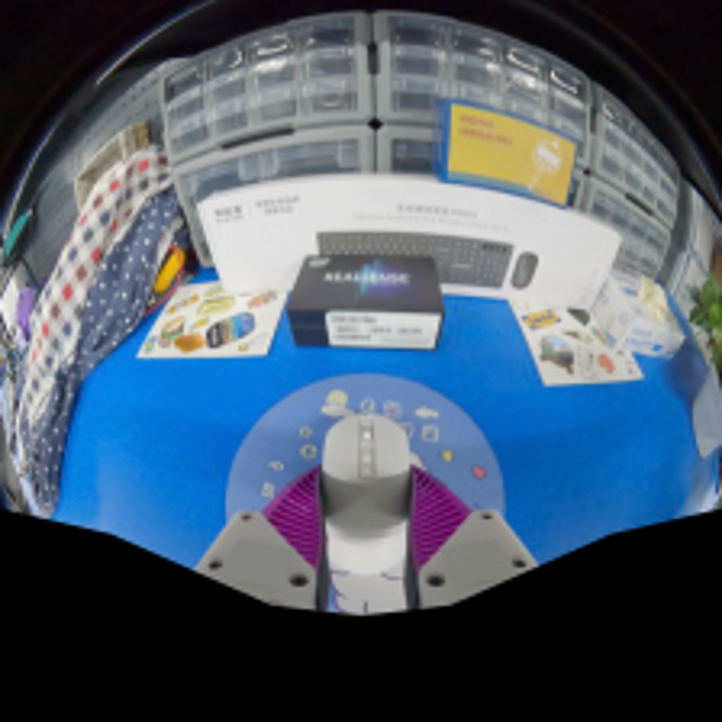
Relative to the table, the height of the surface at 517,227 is 107 mm.
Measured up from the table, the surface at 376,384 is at 0 mm.
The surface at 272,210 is 114 mm above the table.
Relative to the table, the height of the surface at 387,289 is 52 mm.
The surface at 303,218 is 101 mm above the table.
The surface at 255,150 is 180 mm above the table.
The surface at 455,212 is 111 mm above the table.
